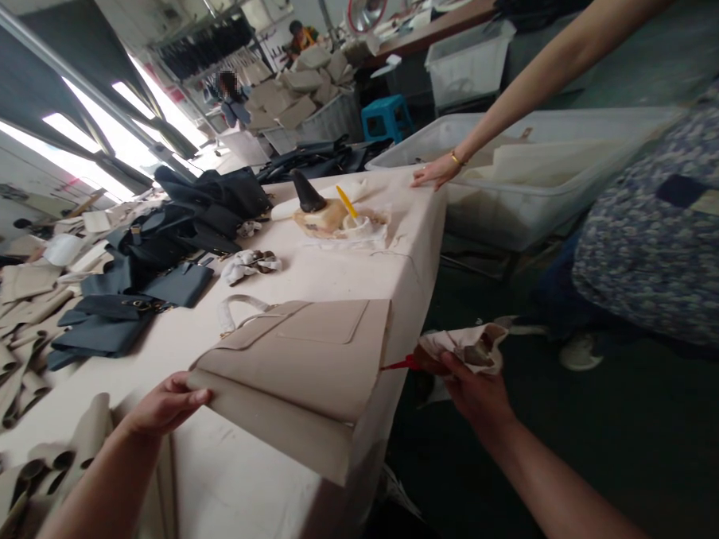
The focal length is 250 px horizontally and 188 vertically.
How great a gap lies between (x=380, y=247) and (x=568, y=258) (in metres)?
0.383

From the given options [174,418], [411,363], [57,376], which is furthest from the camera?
[57,376]

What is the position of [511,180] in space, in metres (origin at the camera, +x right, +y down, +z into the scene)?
(0.439, -0.354, 0.868)

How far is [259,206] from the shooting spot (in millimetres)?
940

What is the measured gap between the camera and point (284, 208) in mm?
842

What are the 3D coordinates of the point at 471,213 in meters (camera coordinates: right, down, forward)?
(0.400, -0.278, 1.045)

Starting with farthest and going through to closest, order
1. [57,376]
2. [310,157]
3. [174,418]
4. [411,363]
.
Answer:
1. [310,157]
2. [57,376]
3. [411,363]
4. [174,418]

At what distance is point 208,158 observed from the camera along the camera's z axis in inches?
217.70

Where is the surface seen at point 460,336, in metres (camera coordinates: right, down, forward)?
(0.129, 0.119, 0.374)

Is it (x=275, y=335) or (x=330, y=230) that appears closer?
(x=275, y=335)

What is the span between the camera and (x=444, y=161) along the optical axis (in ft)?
2.203

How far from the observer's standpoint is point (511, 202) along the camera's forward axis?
859mm

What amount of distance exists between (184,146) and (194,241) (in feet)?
25.471

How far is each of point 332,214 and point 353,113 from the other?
123.29 inches

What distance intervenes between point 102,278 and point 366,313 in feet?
3.425

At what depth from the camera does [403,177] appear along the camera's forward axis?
89.8cm

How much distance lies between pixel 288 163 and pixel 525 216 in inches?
41.73

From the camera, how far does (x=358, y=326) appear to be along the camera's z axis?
356 mm

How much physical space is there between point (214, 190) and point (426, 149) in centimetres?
98.8

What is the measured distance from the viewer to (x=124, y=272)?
0.764m

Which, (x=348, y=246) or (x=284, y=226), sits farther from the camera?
(x=284, y=226)

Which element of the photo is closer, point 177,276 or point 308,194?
point 308,194

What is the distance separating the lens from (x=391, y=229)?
67.7 centimetres
